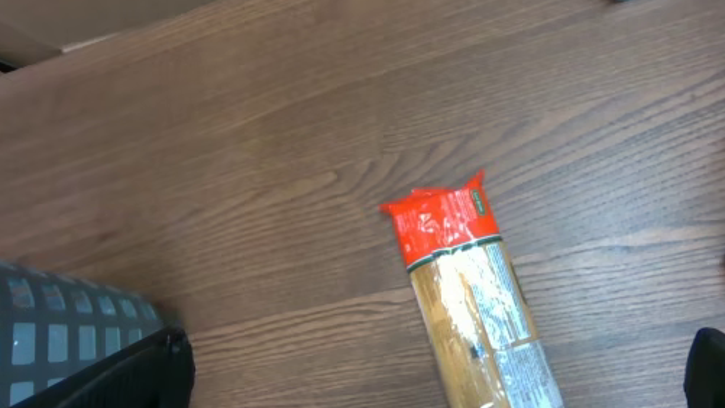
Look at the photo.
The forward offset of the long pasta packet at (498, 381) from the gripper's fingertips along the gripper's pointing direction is 17.0 centimeters.
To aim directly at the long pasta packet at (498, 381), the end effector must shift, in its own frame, down.
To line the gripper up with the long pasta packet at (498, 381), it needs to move 4.8 centimeters to the right.
